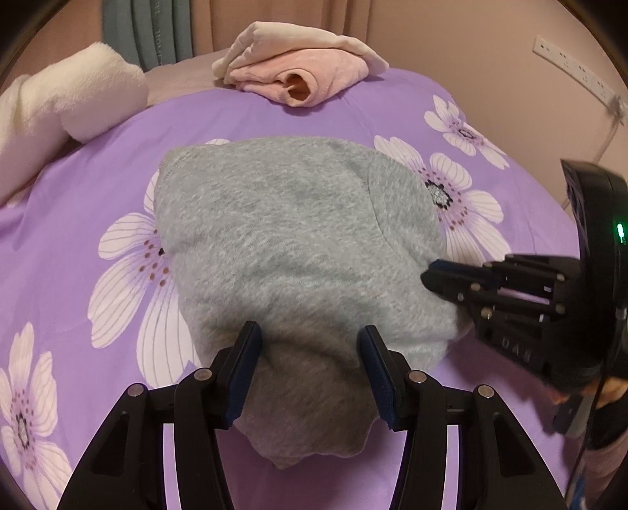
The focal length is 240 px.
Query: Distance of the surface at (192, 381) from the lens? Tell me briefly.
Result: Around 7.0 centimetres.
Query: Is the surface at (379, 95) in excess of 62 centimetres from the lens?
Result: no
Query: Need depth of the surface at (260, 328) from the camera. Tell me briefly.
Result: 11.7 centimetres.
Query: What's the range from the camera to the surface at (152, 180)? Answer in a sentence.
Result: The depth is 24.0 centimetres.
Query: Is the surface at (459, 245) less than 44 centimetres from the camera?
Result: yes
Query: Which is farther from the spot the photo was taken from, the surface at (437, 256) or the surface at (409, 291)? Answer in a sentence.
Result: The surface at (437, 256) is deeper.
